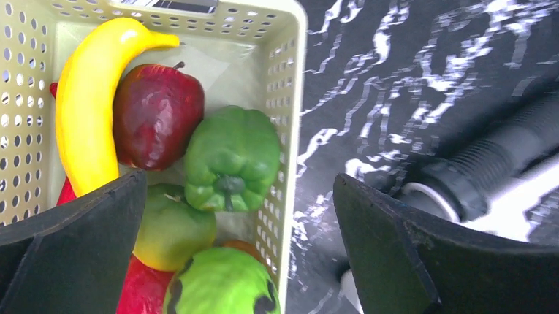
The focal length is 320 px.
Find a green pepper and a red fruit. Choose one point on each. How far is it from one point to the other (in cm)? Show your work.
Green pepper: at (232, 150), depth ≈ 21.7 cm
Red fruit: at (159, 94), depth ≈ 23.8 cm
Difference across the image ≈ 6.9 cm
Depth difference = 23.8 - 21.7 = 2.1 cm
Distance = √(difference across the image² + depth difference²) = √(6.9² + 2.1²) = 7.2 cm
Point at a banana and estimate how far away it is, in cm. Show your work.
Location: (120, 38)
Opposite edges: (66, 175), (137, 21)
Apparent size = √((137 - 66)² + (175 - 21)²) = 170 px
Real size ≈ 12.6 cm
Depth = focal length × real size / apparent size = 320 × 12.6 / 170 = 23.7 cm
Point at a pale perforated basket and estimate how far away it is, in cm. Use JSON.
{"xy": [241, 52], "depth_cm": 30.6}
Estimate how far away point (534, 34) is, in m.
0.368
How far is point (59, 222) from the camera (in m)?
0.085
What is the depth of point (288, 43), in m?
0.252
